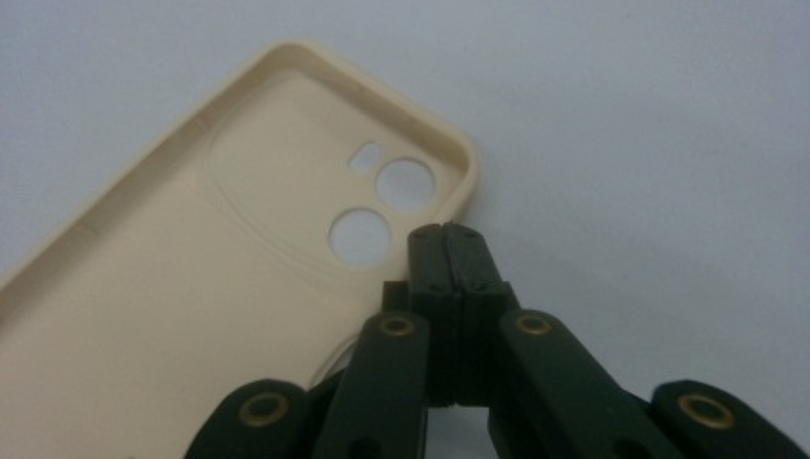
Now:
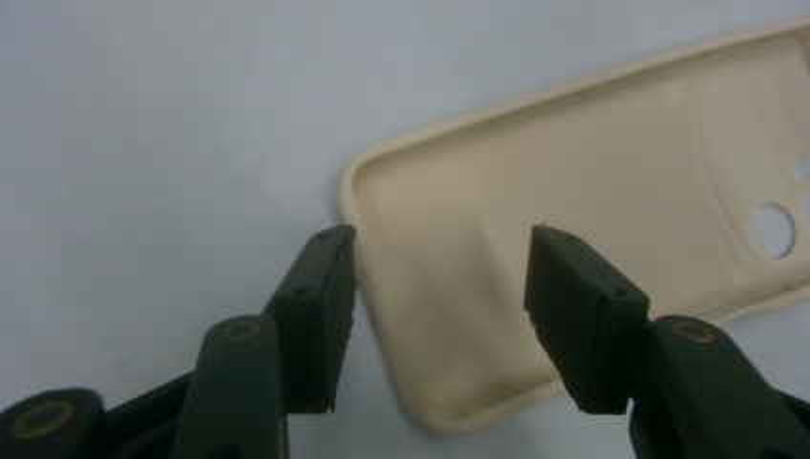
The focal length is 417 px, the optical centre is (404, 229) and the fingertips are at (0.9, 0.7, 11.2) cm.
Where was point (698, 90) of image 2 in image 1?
[212, 166]
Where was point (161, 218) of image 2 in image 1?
out of view
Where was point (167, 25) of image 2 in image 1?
out of view
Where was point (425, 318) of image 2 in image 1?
out of view
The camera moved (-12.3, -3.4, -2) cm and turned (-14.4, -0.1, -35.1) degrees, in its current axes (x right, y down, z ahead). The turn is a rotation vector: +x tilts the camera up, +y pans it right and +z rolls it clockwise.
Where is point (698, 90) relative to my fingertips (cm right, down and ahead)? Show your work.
Match in image 1: (212, 166)
Lens distortion: small
With the camera's turn undone = (212, 166) rotated by (14.4, 0.1, 35.1) degrees = (304, -55)
Parallax in x = 304 − 698 = -394 px
Pixels from centre = 304 − 404 = -100 px
Depth = (focal length × move right − pixels from centre × move ahead) ÷ parallax = (417 × (-12.3) − (-100) × (-2)) ÷ (-394) = (-5129.1 − 200) ÷ (-394) = -5329.1 ÷ (-394) = 13.5 cm
Right of the camera = (x − centre x) × depth ÷ focal length = (698 − 404) × 13.5 ÷ 417 = 9.5 cm
Down from the camera = (y − centre y) × depth ÷ focal length = (90 − 229) × 13.5 ÷ 417 = -4.5 cm
Offset = (right, down, depth) − fingertips = (9.5, -4.5, 13.5) − (0.9, 0.7, 11.2) = (8.6, -5.2, 2.3) cm
Between the fingers? no
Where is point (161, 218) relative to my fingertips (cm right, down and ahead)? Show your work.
Match in image 1: out of view, so can't triangulate
Depth ≈ 11.9 cm
Right of the camera = (x − centre x) × depth ÷ focal length = (161 − 404) × 11.9 ÷ 417 = -6.9 cm
Down from the camera = (y − centre y) × depth ÷ focal length = (218 − 229) × 11.9 ÷ 417 = -0.3 cm
Offset = (right, down, depth) − fingertips = (-6.9, -0.3, 11.9) − (0.9, 0.7, 11.2) = (-7.8, -1.0, 0.7) cm
Between the fingers? no
